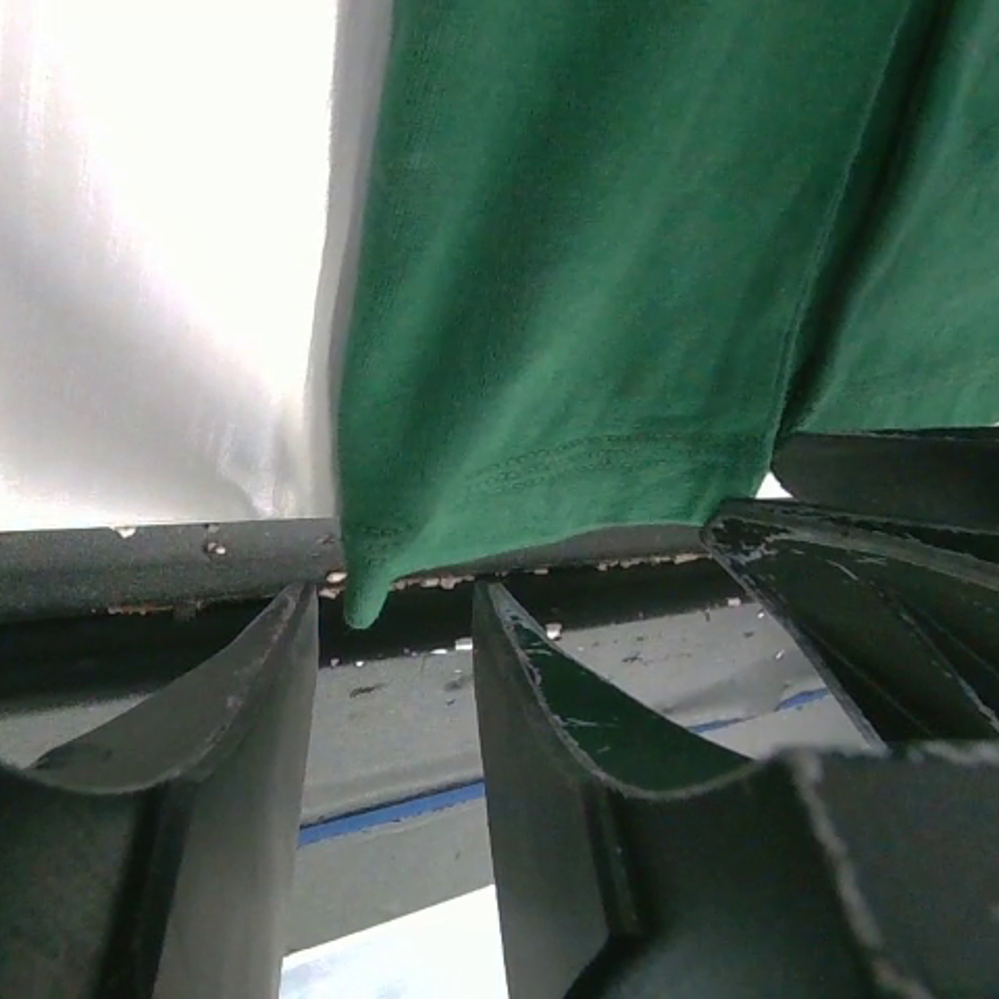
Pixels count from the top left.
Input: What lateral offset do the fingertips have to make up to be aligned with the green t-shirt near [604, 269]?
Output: 3.9 centimeters right.
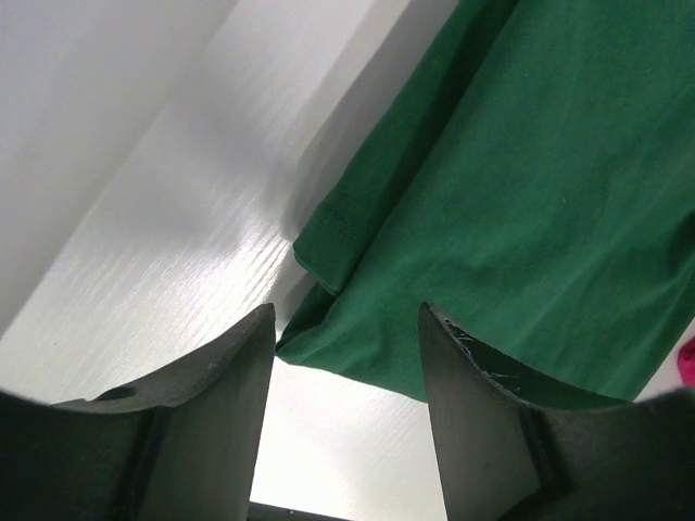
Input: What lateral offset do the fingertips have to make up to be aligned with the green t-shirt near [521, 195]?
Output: 8.5 centimeters right.
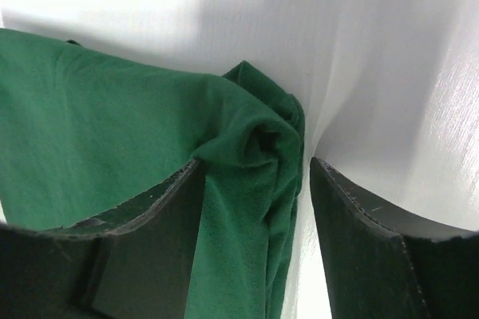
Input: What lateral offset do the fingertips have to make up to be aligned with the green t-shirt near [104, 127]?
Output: 9.2 centimeters left.
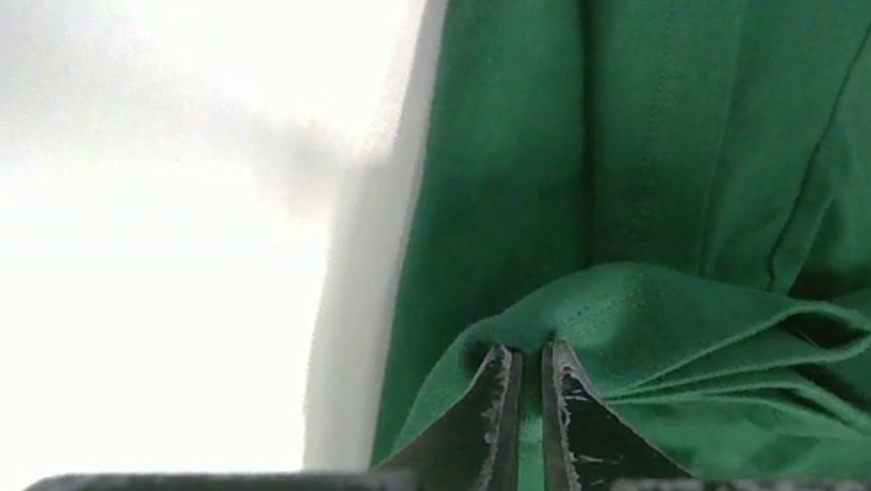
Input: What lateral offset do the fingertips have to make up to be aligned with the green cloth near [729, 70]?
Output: 5.8 centimeters right.
